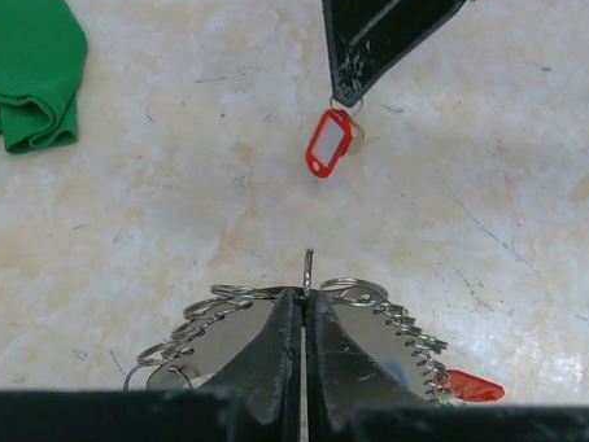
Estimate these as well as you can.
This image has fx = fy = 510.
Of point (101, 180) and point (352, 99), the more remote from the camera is point (101, 180).
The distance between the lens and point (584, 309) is 296 mm.
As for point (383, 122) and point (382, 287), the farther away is point (383, 122).
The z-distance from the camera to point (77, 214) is 359 mm.
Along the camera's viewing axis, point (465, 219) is 331 mm out.
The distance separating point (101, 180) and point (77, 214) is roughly 30 mm.
